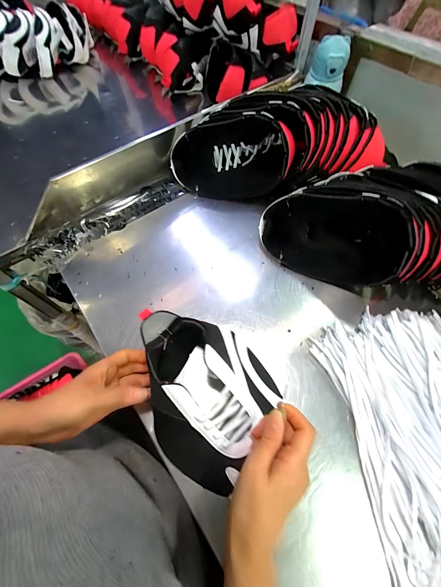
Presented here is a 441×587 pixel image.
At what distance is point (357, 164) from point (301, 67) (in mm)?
314

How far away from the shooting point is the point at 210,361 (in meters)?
0.296

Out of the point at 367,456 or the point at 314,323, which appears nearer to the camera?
the point at 367,456

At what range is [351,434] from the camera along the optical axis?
1.082ft

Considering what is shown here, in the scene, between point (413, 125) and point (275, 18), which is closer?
point (275, 18)

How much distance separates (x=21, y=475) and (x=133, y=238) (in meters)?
0.403

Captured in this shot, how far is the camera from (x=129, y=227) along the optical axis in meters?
0.511

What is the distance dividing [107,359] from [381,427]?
358 millimetres

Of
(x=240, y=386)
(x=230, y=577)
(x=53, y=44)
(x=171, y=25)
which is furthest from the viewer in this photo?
(x=53, y=44)

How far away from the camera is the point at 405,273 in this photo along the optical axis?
1.201 feet

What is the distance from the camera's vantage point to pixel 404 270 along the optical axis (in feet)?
1.182

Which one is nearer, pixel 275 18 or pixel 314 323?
pixel 314 323

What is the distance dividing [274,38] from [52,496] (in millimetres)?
845

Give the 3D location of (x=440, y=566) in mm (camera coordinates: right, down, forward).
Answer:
(229, 284, 260)

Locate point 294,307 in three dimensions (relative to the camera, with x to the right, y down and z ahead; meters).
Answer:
(0.125, 0.024, 0.423)

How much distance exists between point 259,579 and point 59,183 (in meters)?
0.567

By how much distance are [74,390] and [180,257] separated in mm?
273

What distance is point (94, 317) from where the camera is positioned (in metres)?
0.427

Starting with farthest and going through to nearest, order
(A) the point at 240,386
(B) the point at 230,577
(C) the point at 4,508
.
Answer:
1. (A) the point at 240,386
2. (B) the point at 230,577
3. (C) the point at 4,508

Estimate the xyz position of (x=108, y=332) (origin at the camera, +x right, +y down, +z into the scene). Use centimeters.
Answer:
(-19.4, 6.7, 43.2)

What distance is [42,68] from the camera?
31.49 inches

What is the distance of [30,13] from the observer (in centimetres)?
76.7

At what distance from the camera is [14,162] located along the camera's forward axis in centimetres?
60.3
